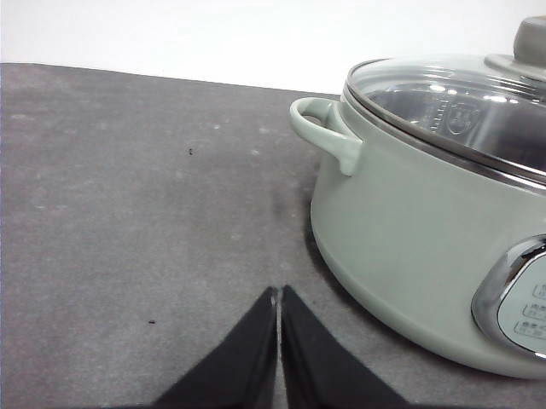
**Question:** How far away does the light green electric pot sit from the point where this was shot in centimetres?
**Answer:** 20.1

